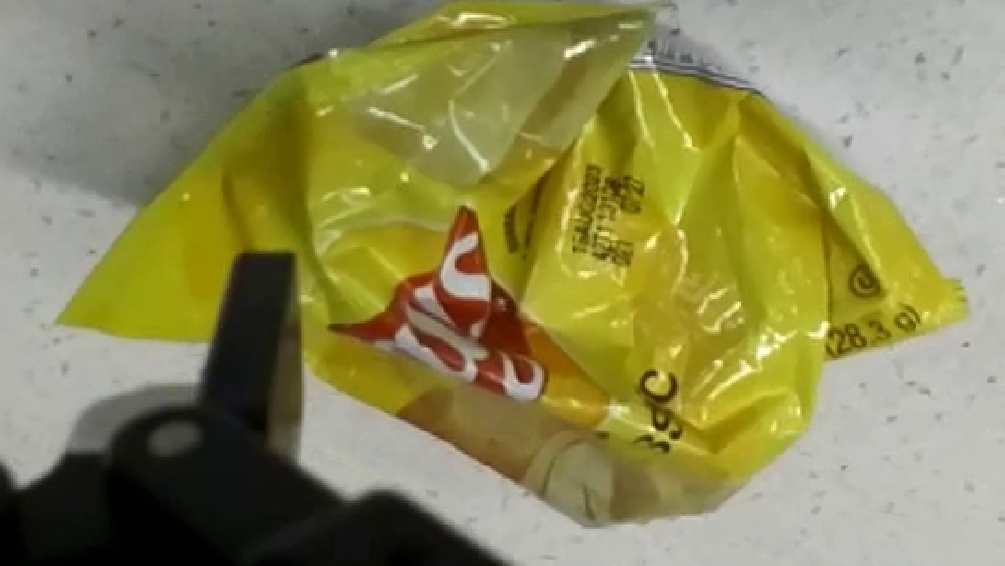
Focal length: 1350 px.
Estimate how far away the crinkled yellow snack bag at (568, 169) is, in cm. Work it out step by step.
Physical span ≈ 9.6 cm
Endpoints: (461, 449), (631, 5)
Span in the image = √((631 − 461)² + (449 − 5)²) = 475 px
Depth = focal length × physical span ÷ span in the image = 1350 × 9.6 ÷ 475 = 27.3 cm
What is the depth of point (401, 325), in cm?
25.3
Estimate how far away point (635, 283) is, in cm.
25.8
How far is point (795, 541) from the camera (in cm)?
33.6
